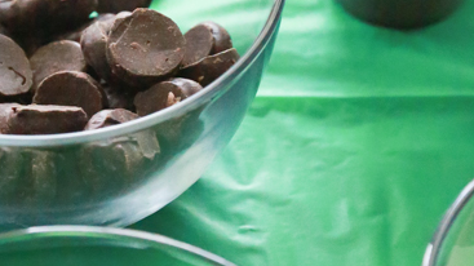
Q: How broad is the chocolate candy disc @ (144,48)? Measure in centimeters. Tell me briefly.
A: In reality, the chocolate candy disc @ (144,48) is 2.0 centimeters wide.
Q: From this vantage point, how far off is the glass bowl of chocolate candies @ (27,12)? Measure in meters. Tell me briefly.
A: The distance between the lens and the glass bowl of chocolate candies @ (27,12) is 0.495 meters.
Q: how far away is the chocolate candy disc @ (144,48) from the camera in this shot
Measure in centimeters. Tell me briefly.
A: The distance between the lens and the chocolate candy disc @ (144,48) is 48.0 centimeters.
